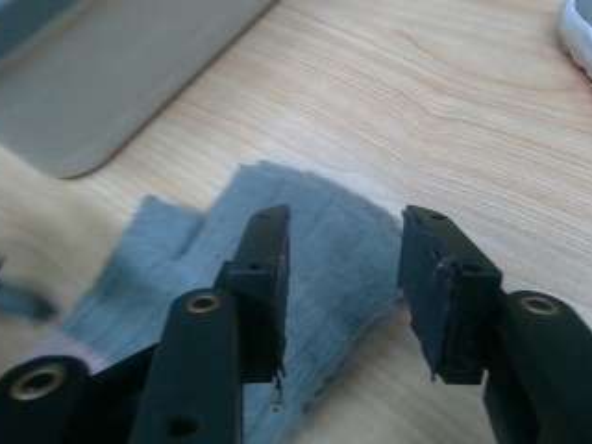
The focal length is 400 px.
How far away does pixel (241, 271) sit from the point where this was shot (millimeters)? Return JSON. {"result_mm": 75}
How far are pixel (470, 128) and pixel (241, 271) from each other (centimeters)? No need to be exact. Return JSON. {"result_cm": 15}
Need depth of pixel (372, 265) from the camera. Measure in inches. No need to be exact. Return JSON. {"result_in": 6}
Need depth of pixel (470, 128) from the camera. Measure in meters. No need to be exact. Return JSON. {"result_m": 0.19}
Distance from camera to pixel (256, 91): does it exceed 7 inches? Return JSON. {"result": true}
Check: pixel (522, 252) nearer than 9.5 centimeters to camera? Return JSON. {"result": false}
